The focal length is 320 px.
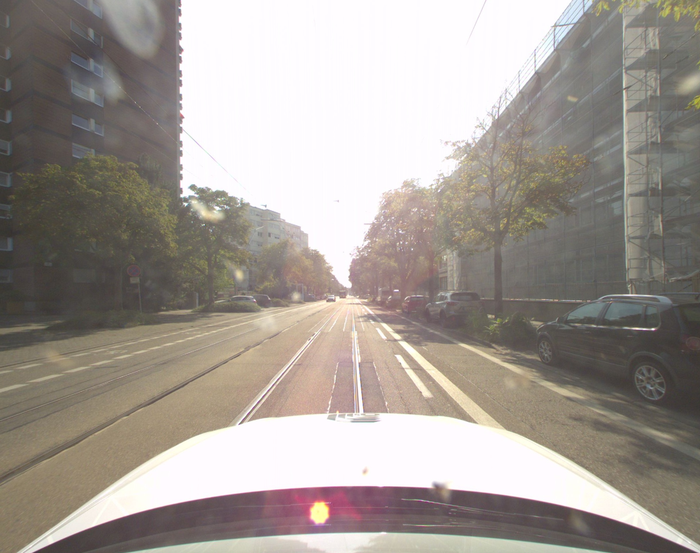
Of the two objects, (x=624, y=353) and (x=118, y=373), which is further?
(x=118, y=373)

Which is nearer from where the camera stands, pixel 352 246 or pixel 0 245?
pixel 0 245

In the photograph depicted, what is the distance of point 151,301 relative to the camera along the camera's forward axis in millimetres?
27447

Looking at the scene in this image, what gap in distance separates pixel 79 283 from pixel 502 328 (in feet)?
113

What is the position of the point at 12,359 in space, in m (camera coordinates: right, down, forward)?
(-8.71, 2.11, 8.16)

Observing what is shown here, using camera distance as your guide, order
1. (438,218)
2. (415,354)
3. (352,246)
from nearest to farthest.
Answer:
(415,354) → (438,218) → (352,246)

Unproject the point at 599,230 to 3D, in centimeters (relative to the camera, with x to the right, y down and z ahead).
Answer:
(1814, -326, 2367)

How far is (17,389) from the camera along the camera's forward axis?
5326mm

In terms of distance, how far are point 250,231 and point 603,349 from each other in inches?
1137

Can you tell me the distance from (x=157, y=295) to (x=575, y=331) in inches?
1226

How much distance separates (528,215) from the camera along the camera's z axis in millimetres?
12147

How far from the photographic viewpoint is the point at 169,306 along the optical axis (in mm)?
30187

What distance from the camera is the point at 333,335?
1171 centimetres

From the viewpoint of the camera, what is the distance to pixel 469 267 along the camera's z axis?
4492cm

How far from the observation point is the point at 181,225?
2536cm

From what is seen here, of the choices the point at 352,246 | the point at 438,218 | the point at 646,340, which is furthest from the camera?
the point at 352,246

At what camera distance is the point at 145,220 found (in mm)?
15842

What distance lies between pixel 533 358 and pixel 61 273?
35.3m

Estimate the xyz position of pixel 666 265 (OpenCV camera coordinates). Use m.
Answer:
(13.51, -0.43, 13.81)

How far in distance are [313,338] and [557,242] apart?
26457 mm

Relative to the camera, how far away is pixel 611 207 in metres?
20.6

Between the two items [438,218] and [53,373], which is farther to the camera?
[438,218]

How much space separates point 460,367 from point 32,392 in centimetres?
745
